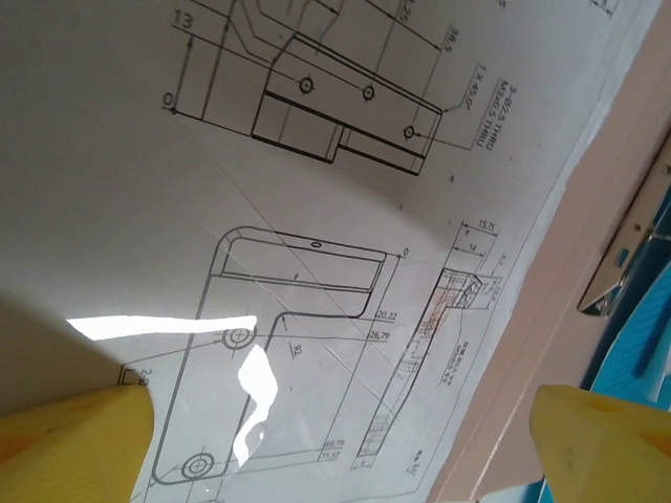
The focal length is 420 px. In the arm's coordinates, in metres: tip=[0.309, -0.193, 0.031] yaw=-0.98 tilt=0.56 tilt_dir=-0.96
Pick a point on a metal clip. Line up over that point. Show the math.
Metal clip: pixel (629, 252)
Going straight down, the gripper lands at: (298, 354)
Offset right in the image ≈ 0.149 m
Offset up in the image ≈ -0.002 m
Image right, in the arm's axes = (cos(yaw), sin(yaw)) = (cos(-0.98), sin(-0.98)) = (0.557, -0.830)
Image up, in the arm's axes = (-sin(yaw), cos(yaw)) = (0.830, 0.557)
Move = offset right · image right + offset up · image up = 0.149 · (0.557, -0.830) + (-0.002) · (0.830, 0.557) = (0.081, -0.125) m
Goal = tip + move = (0.309, -0.193) + (0.081, -0.125) = (0.390, -0.318) m
Distance to move = √(0.081² + (-0.125)²) = 0.149 m
Lined up to begin with (within 0.02 m)? 0.149 ≥ 0.02, so no
